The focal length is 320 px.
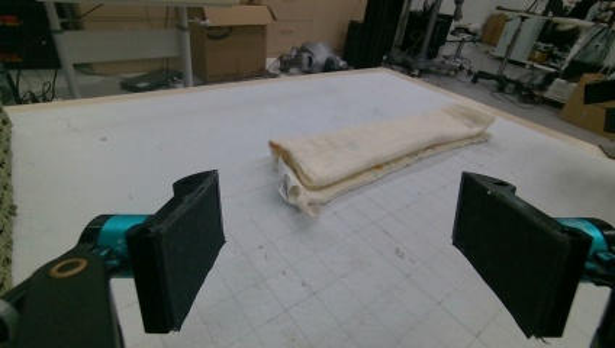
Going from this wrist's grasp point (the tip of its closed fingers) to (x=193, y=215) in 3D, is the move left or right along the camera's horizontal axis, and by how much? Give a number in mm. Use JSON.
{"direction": "left", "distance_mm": 39}

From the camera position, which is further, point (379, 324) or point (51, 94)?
point (51, 94)

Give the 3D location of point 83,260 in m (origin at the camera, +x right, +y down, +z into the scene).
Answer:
(-0.045, 0.018, 0.062)

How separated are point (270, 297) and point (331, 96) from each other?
0.352m

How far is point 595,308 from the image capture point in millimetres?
201

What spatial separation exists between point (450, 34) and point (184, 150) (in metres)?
4.067

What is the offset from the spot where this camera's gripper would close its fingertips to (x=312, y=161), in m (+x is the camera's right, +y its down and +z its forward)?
(-0.006, -0.016, 0.153)

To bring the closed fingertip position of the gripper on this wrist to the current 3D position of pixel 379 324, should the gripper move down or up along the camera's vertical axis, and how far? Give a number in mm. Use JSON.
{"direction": "down", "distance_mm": 76}

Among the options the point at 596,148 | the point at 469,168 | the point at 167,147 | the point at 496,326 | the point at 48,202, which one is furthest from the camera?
the point at 596,148

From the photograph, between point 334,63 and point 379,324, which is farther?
point 334,63

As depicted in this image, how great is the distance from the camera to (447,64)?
10.988 ft

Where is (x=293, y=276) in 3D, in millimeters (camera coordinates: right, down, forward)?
(-8, 63, 191)

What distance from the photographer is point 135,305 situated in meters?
0.163

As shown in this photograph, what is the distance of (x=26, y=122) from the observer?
30.7 centimetres

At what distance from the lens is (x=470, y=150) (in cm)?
37.2

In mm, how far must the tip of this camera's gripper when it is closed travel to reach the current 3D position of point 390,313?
104

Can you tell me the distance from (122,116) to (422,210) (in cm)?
32.1

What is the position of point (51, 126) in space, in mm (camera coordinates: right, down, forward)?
(-250, -45, 306)

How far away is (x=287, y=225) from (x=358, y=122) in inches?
8.55

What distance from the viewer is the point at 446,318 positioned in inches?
7.03

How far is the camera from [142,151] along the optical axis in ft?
0.945

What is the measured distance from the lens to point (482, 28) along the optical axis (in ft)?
11.940

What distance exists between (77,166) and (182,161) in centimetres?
8.2

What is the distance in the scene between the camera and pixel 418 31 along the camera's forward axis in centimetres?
346.3

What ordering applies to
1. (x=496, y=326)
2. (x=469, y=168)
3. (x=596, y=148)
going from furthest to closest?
(x=596, y=148) > (x=469, y=168) > (x=496, y=326)

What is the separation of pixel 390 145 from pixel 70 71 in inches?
69.29

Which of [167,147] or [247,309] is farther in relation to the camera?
[167,147]
